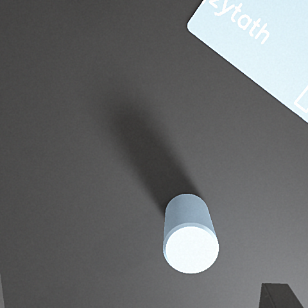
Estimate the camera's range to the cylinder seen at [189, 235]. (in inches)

about 5.0in

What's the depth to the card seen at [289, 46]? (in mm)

about 144mm

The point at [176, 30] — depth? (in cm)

about 14.7cm

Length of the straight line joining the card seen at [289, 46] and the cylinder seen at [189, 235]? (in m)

about 0.107m

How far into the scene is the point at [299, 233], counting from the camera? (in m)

about 0.165m

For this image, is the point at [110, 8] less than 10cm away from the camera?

no

